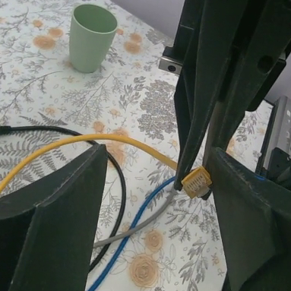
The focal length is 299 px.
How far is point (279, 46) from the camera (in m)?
0.150
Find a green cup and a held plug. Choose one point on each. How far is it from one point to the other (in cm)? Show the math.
Green cup: at (91, 36), depth ≈ 47.9 cm
Held plug: at (197, 181), depth ≈ 16.0 cm
Difference across the image ≈ 20.8 cm
Depth difference = 47.9 - 16.0 = 31.9 cm
Total distance = sqrt(difference across the image^2 + depth difference^2) = sqrt(20.8^2 + 31.9^2) = 38.1 cm
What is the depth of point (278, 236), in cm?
6.3
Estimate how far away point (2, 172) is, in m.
0.391
